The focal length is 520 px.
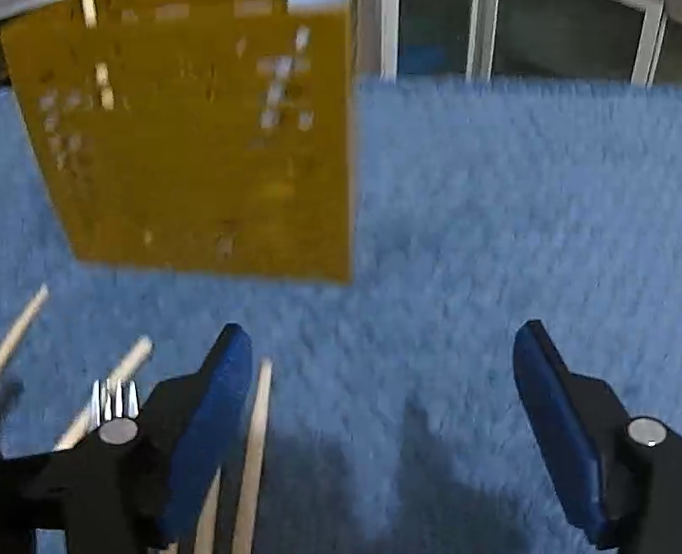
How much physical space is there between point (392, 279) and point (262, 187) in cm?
7.7

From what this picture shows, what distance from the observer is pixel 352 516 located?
6.65 inches

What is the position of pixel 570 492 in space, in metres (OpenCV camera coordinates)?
(0.037, 0.038, 0.076)

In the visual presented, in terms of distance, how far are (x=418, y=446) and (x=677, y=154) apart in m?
0.29

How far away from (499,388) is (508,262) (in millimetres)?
75

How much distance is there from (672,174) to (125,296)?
0.35 m

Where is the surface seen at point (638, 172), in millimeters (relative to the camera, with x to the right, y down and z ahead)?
(200, -65, 304)

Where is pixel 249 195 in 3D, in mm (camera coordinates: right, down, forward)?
(-39, -34, 216)

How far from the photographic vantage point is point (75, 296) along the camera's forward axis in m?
0.24

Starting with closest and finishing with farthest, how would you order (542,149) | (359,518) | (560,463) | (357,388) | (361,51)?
(560,463), (359,518), (357,388), (542,149), (361,51)

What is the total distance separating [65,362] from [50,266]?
0.07 meters

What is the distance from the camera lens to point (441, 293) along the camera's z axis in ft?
0.79

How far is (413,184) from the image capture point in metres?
0.30

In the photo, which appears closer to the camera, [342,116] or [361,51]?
[342,116]

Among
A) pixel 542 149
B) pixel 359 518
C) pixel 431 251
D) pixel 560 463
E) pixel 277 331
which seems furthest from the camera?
pixel 542 149

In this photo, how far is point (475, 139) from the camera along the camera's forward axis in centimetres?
33.4

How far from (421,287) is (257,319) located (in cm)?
7.7

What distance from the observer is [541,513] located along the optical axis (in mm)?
164

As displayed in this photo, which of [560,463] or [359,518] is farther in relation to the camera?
[359,518]

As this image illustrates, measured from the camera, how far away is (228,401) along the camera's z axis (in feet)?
0.35

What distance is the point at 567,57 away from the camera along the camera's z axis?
1.07 m

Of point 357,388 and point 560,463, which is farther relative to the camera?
point 357,388

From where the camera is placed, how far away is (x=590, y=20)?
3.108ft
